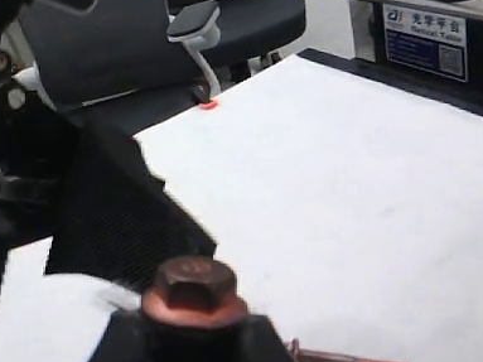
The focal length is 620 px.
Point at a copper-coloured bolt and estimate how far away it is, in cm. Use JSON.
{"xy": [192, 294], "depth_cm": 10.7}
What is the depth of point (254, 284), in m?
0.460
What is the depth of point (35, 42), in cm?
160.5
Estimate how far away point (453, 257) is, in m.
0.424
